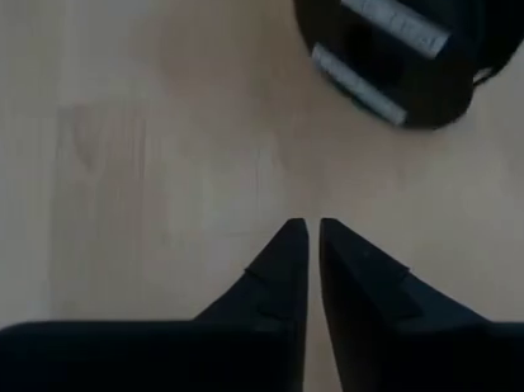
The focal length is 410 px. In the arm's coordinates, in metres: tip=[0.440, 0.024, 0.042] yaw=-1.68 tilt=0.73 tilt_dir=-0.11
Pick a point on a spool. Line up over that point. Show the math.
Spool: pixel (416, 17)
Going straight down, the gripper lands at: (303, 260)
Error right in the picture ≈ 0.030 m
Error up in the picture ≈ 0.063 m
Picture right, in the arm's axes = (cos(yaw), sin(yaw)) = (cos(-1.68), sin(-1.68)) = (-0.109, -0.994)
Picture up, in the arm's axes = (-sin(yaw), cos(yaw)) = (0.994, -0.109)
Move = error right × picture right + error up × picture up = 0.030 × (-0.109, -0.994) + 0.063 × (0.994, -0.109) = (0.059, -0.037) m
New position = tip + move = (0.440, 0.024) + (0.059, -0.037) = (0.499, -0.013) m
Length of the move = √(0.059² + (-0.037)²) = 0.070 m
Already lined up (within 0.02 m)? 0.070 ≥ 0.02, so no
